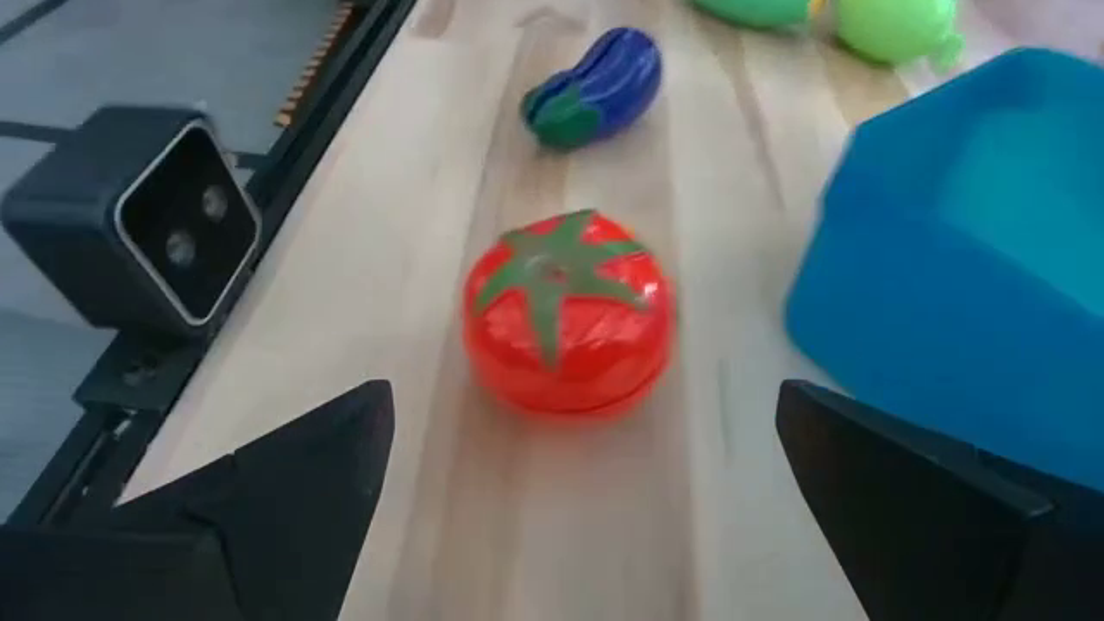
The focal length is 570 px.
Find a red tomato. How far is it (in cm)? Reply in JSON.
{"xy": [566, 314], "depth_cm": 12.6}
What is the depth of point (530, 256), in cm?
13.4
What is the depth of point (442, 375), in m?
0.164
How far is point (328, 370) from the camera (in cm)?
16.2
